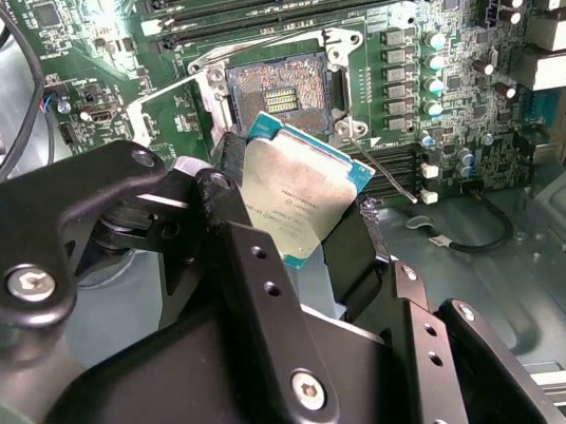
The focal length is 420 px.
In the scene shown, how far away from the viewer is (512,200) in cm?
28.8

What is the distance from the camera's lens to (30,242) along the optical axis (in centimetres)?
6.5

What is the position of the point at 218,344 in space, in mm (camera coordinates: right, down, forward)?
(-11, 22, 70)

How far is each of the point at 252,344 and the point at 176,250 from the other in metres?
0.050

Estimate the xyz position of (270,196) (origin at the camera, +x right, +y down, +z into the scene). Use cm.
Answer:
(-0.4, -0.5, 14.8)

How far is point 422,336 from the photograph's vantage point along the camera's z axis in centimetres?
9.1

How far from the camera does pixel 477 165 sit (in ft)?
0.946

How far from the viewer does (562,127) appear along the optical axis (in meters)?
0.251

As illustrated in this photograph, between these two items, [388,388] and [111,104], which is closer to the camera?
[388,388]

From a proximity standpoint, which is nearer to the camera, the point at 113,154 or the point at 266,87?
the point at 113,154

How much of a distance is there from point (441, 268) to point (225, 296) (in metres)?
0.204

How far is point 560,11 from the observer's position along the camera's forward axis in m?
0.219

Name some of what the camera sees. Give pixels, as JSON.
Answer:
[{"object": "thin bent wire lever", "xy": [392, 179]}]

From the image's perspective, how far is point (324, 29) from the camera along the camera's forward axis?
23.5 centimetres

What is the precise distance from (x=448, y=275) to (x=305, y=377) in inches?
8.10

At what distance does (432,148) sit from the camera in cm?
27.4

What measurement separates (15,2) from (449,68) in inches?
9.86
